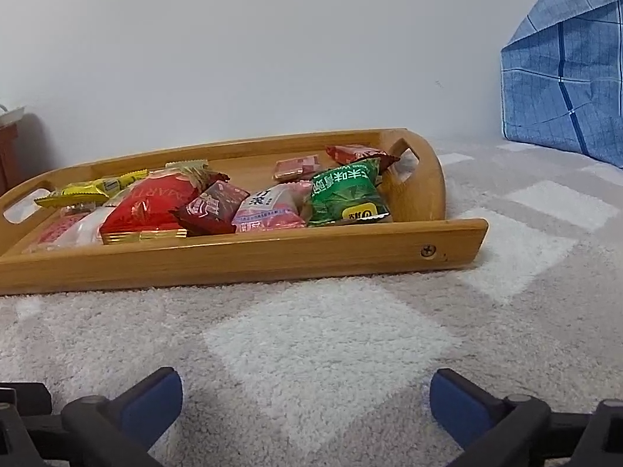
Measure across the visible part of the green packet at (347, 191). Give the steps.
Actual size ≈ 4.0 cm
Endpoints: (311, 194), (376, 189)
Apparent size = √((376 - 311)² + (194 - 189)²) = 65 px
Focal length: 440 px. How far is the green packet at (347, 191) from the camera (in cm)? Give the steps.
Depth = focal length × actual size / apparent size = 440 × 4.0 / 65 = 27.1 cm
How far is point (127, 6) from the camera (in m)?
0.564
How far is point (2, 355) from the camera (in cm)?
19.6
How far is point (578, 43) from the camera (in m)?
0.527
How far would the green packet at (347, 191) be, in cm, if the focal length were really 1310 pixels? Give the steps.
Depth = focal length × actual size / apparent size = 1310 × 4.0 / 65 = 80.6 cm
